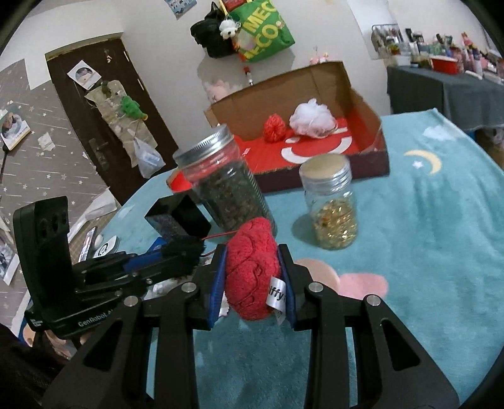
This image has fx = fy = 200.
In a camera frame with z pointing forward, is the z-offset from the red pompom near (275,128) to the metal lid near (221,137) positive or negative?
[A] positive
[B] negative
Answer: B
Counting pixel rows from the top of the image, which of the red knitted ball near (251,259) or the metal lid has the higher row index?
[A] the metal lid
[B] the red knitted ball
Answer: B
